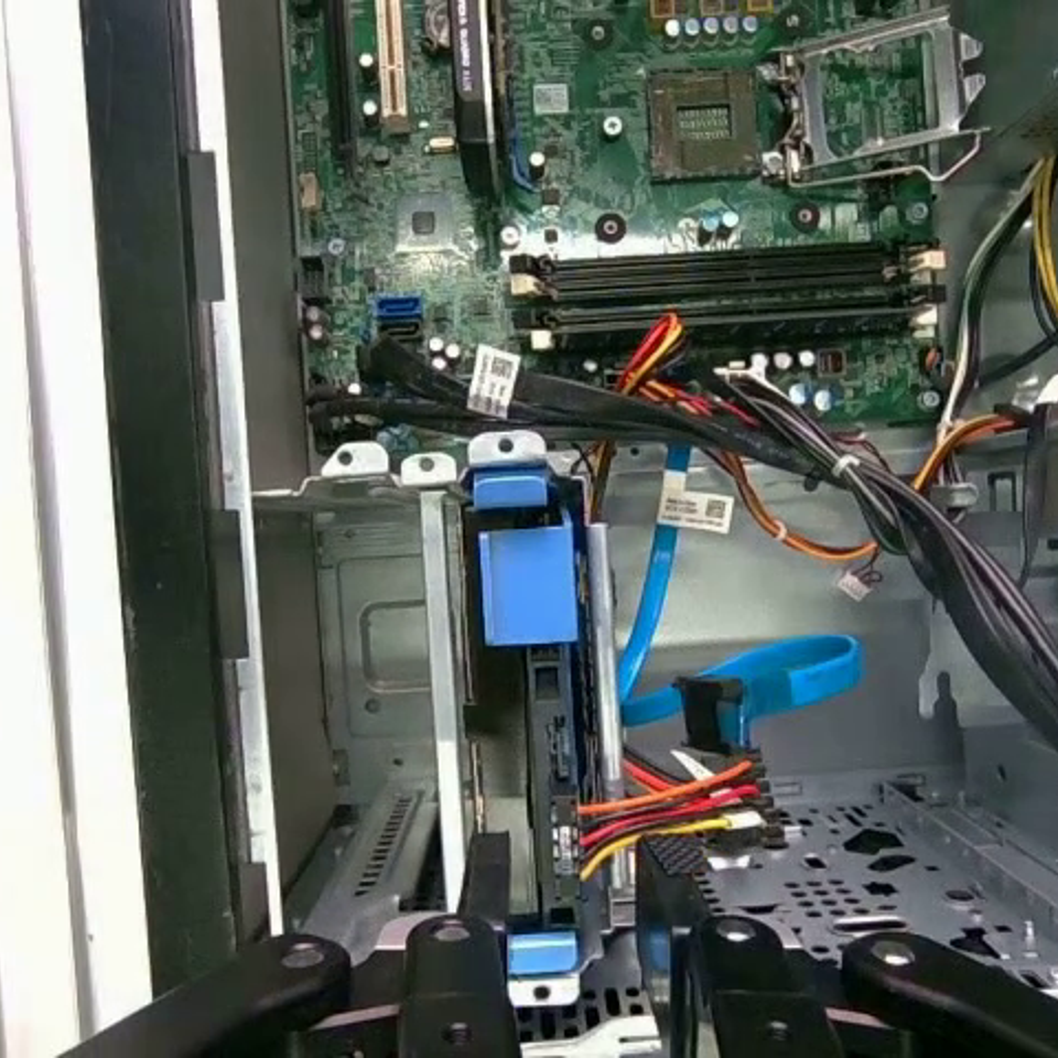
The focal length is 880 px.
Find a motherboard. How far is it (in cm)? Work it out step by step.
Position in the image: (534, 177)
Edge pixels: (296, 212), (931, 212)
Span in the image = 931 - 296 = 635 px
True span ~ 24.3 cm
Distance = focal length * true span / span in the image = 880 * 24.3 / 635 = 33.7 cm
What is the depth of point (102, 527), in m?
0.353
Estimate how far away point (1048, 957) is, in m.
0.222
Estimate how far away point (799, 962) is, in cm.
11.0
